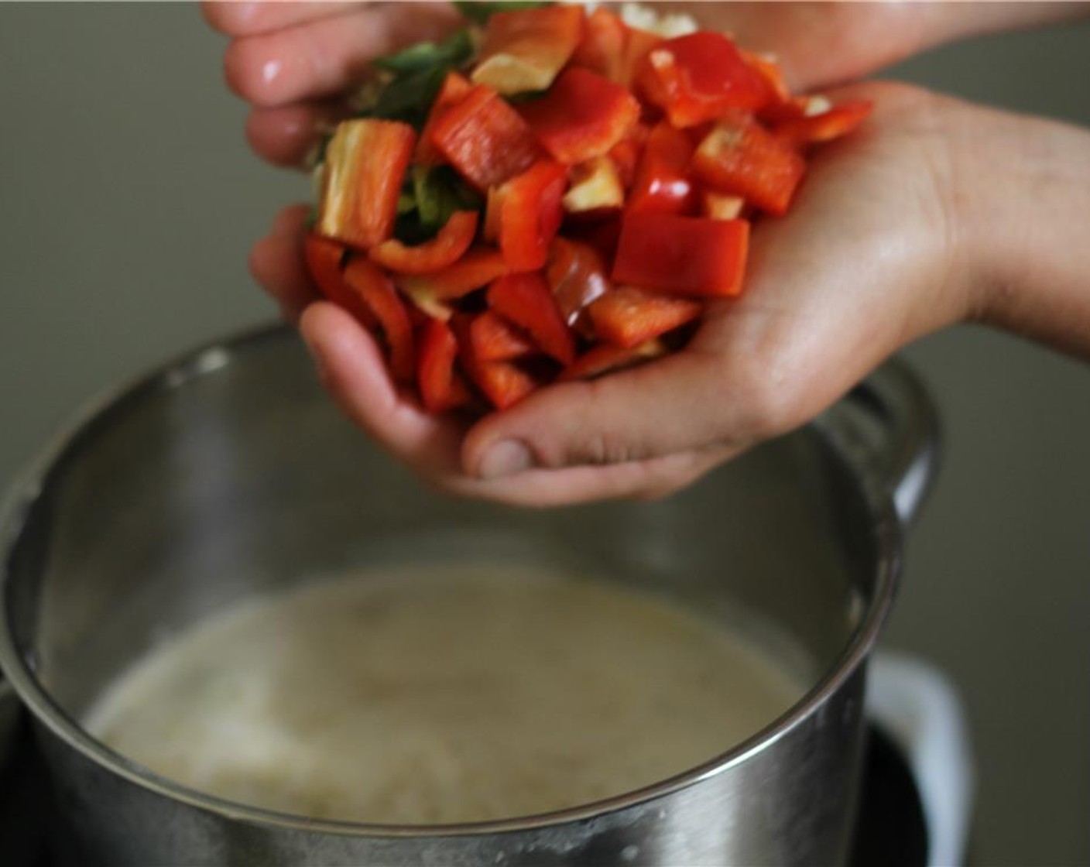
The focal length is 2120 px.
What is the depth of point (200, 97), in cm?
58.2
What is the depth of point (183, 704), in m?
0.521
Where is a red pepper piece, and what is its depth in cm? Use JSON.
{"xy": [700, 79], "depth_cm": 42.8}
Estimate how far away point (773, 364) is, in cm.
41.9
